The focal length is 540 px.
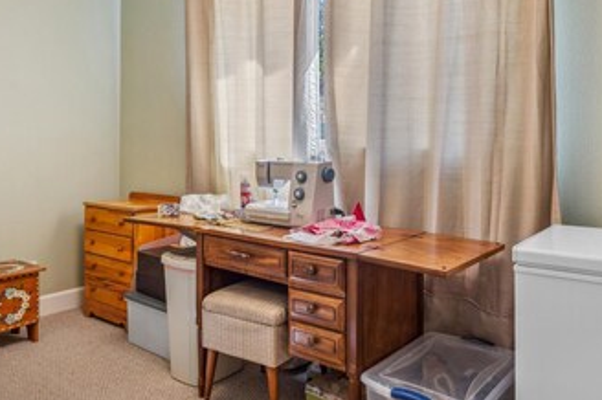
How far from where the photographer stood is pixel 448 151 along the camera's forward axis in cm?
239

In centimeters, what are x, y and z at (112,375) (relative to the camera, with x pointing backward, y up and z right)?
(-284, -88, -97)

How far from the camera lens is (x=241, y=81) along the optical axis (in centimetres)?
315

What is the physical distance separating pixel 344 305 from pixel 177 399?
1.05 m

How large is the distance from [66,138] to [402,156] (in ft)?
8.09

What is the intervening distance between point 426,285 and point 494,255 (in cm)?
35

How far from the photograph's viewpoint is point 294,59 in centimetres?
287

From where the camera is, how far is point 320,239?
86.4 inches

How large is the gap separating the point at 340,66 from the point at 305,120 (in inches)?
15.8

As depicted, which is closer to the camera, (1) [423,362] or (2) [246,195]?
(1) [423,362]

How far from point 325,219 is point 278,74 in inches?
37.2

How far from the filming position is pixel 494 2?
7.14ft

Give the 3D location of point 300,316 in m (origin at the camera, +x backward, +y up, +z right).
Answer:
(-2.23, -0.45, -0.01)

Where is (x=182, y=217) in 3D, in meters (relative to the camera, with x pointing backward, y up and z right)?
(-2.80, -0.08, -0.62)

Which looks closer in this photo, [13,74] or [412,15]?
[412,15]

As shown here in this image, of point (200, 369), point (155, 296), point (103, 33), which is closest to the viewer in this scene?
point (200, 369)

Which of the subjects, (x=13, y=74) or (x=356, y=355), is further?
(x=13, y=74)

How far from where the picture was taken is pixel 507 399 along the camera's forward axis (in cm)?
211

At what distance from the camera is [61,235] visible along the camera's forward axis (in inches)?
148

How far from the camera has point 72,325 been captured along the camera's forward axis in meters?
3.53

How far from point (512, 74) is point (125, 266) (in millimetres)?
2524

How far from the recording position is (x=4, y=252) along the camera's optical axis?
136 inches

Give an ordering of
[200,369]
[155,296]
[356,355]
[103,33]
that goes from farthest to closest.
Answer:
[103,33]
[155,296]
[200,369]
[356,355]
